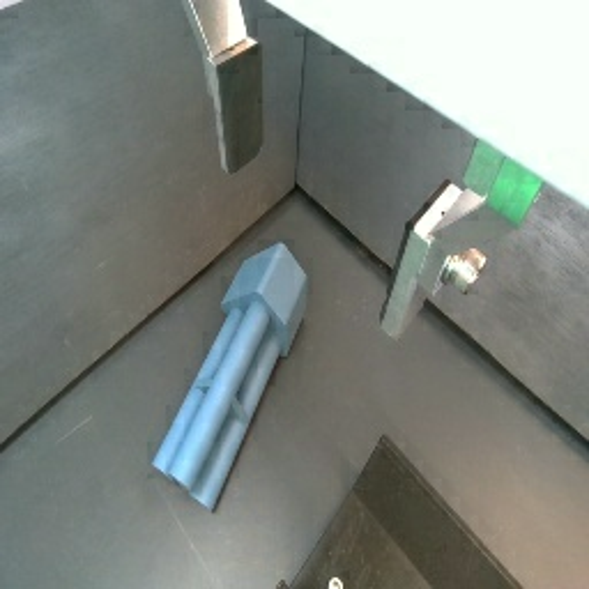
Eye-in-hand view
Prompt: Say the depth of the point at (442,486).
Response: 10.6 inches

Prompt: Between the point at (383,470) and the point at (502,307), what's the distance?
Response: 6.1 inches

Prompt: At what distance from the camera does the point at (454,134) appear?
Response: 12.7 inches

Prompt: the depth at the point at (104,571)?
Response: 9.7 inches

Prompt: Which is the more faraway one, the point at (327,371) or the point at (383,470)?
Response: the point at (327,371)

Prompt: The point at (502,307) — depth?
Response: 12.0 inches

